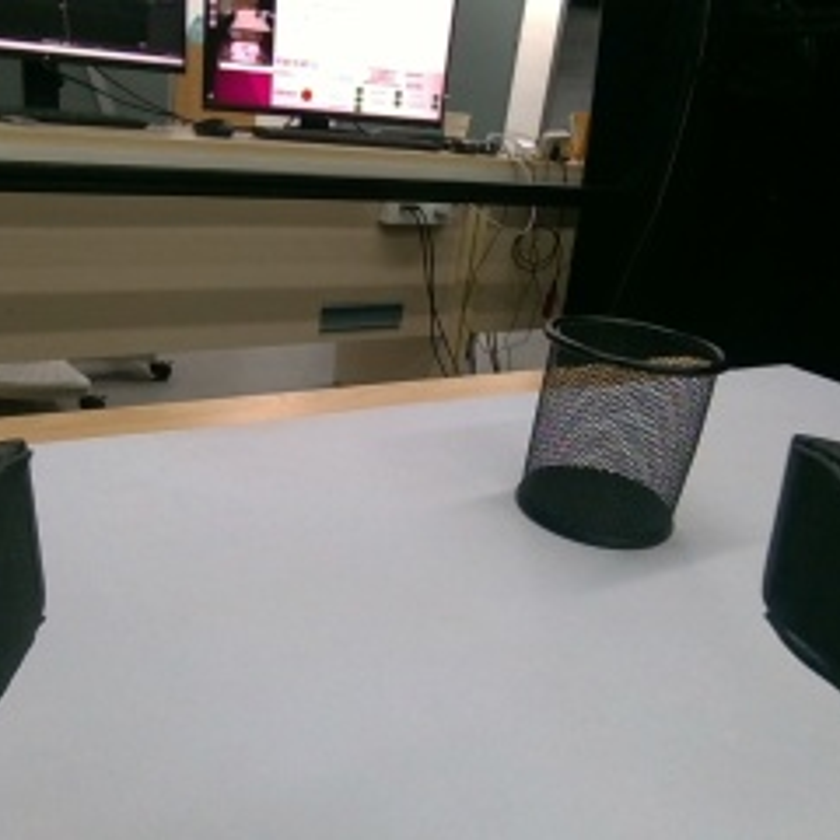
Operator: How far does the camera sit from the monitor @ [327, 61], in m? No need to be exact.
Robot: roughly 1.80 metres
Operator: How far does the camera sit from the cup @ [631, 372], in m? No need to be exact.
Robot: roughly 0.35 metres
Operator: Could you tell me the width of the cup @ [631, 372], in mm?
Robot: roughly 76 millimetres
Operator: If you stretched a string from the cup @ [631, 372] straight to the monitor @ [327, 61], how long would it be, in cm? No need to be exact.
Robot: roughly 167 centimetres
